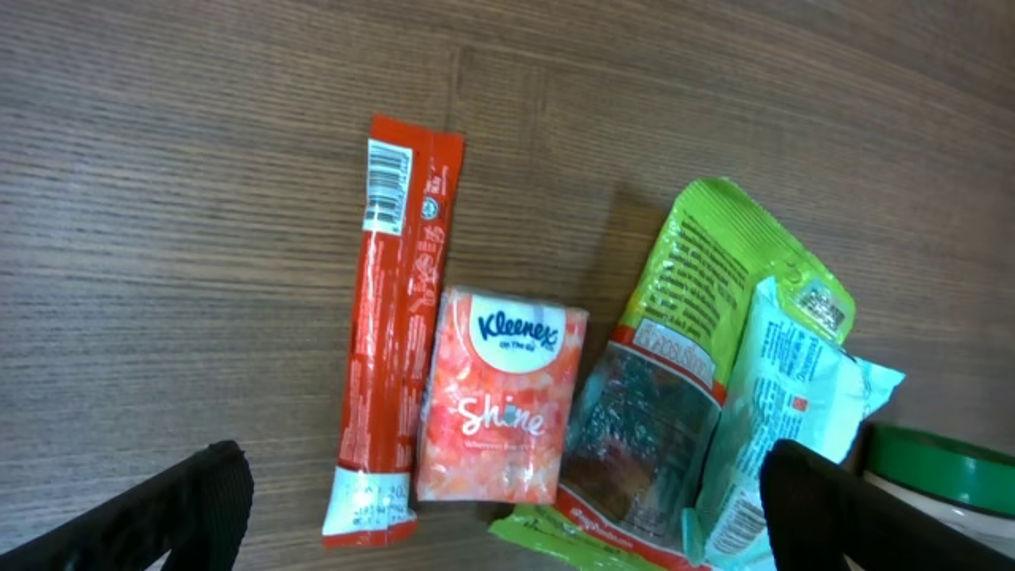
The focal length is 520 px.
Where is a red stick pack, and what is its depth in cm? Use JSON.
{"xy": [414, 156], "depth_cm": 18.7}
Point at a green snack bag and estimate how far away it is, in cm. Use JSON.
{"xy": [643, 421], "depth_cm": 20.6}
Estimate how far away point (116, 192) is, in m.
0.159
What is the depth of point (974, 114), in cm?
31.5
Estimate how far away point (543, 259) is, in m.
0.215
